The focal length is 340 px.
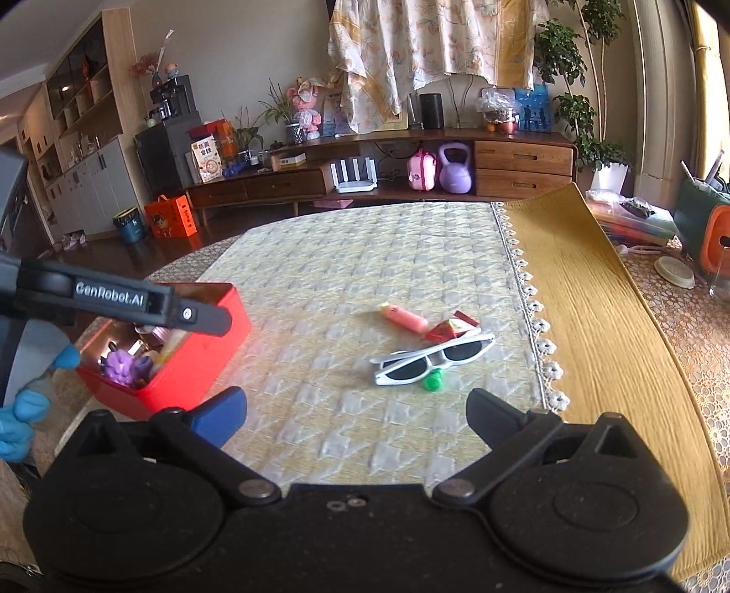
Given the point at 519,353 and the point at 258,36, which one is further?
the point at 258,36

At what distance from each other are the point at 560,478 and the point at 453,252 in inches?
18.71

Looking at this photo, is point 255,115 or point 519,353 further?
point 255,115

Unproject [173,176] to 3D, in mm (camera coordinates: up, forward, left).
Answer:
(1031, 2166, 1404)

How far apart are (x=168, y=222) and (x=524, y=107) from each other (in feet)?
8.318

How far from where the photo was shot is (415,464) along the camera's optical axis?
0.242 meters

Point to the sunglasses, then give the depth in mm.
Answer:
(434, 361), 327 mm

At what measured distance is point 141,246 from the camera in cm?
239.7

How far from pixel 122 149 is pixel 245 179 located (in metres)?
1.432

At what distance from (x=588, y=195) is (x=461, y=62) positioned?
4.402 ft

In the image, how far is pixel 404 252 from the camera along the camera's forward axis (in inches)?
20.48

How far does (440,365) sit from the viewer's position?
318mm

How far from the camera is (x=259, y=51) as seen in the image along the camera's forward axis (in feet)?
5.586

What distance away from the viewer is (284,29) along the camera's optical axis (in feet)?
5.120

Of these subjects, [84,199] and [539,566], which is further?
[84,199]

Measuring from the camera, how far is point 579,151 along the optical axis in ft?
4.080

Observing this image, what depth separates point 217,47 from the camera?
1736 millimetres

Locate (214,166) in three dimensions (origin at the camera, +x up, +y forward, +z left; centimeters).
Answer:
(106.5, 217.0, 105.0)

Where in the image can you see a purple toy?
[121,365]
